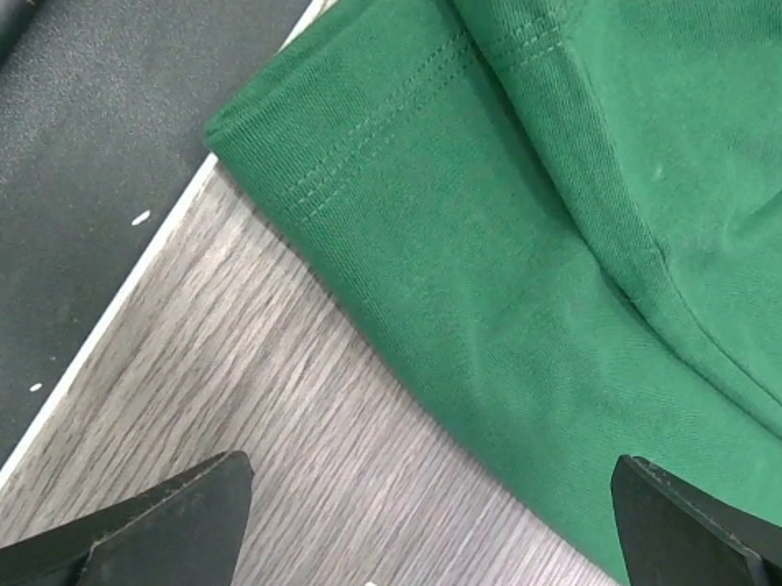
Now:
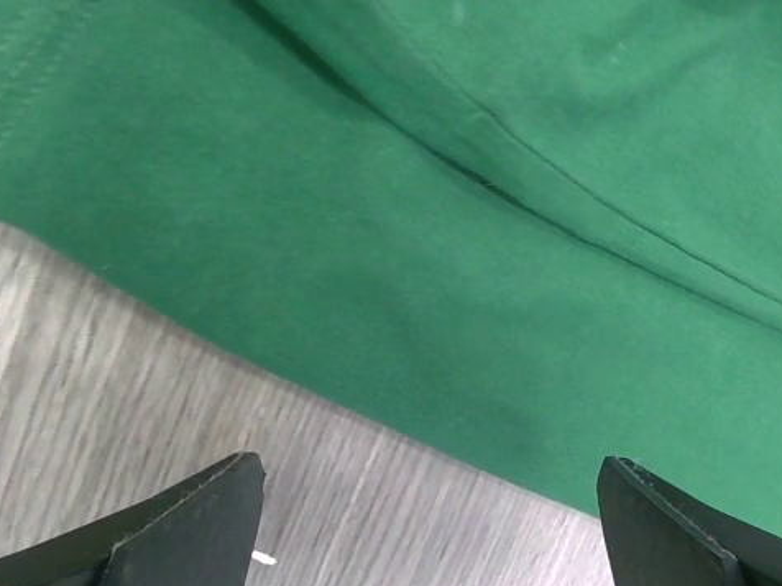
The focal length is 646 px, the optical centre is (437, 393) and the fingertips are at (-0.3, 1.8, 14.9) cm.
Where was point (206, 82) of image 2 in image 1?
[462, 181]
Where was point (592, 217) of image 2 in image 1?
[692, 339]
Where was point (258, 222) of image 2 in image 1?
[466, 295]
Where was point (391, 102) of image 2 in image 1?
[593, 224]
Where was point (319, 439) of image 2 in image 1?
[448, 490]
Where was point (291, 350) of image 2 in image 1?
[461, 404]
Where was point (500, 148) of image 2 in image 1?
[655, 278]
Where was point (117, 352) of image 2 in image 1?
[319, 388]
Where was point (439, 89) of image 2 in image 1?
[634, 224]
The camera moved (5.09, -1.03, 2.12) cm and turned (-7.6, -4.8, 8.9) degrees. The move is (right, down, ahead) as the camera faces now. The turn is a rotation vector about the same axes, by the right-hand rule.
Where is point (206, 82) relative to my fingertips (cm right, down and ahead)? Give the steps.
In image 1: (462, 181)
Lens distortion: small
Corrected for the turn = (462, 181) rotated by (7.6, 4.8, -8.9) degrees = (477, 74)
Disparity in x = 477 − 206 = 271 px
Pixels from centre = 477 − 437 = 40 px
Depth = (focal length × move right − pixels from centre × move ahead) ÷ disparity = (646 × 5.09 − 40 × 2.12) ÷ 271 = (3288.14 − 84.8) ÷ 271 = 3203.34 ÷ 271 = 11.8 cm
Right of the camera = (x − centre x) × depth ÷ focal length = (206 − 437) × 11.8 ÷ 646 = -4.2 cm
Down from the camera = (y − centre y) × depth ÷ focal length = (82 − 393) × 11.8 ÷ 646 = -5.7 cm
From the fingertips = (right, down, depth) − fingertips = (-4.2, -5.7, 11.8) − (-0.3, 1.8, 14.9) = (-3.9, -7.5, -3.1) cm
Between the fingers? no
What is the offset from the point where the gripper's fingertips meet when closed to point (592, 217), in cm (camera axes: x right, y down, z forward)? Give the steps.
In image 1: (692, 339)
Lens distortion: small
Corrected for the turn = (692, 339) rotated by (7.6, 4.8, -8.9) degrees = (745, 202)
Disparity in x = 745 − 592 = 153 px
Pixels from centre = 745 − 437 = 308 px
Depth = (focal length × move right − pixels from centre × move ahead) ÷ disparity = (646 × 5.09 − 308 × 2.12) ÷ 153 = (3288.14 − 652.96) ÷ 153 = 2635.18 ÷ 153 = 17.2 cm
Right of the camera = (x − centre x) × depth ÷ focal length = (592 − 437) × 17.2 ÷ 646 = 4.1 cm
Down from the camera = (y − centre y) × depth ÷ focal length = (217 − 393) × 17.2 ÷ 646 = -4.7 cm
From the fingertips = (right, down, depth) − fingertips = (4.1, -4.7, 17.2) − (-0.3, 1.8, 14.9) = (4.4, -6.5, 2.3) cm
Between the fingers? no
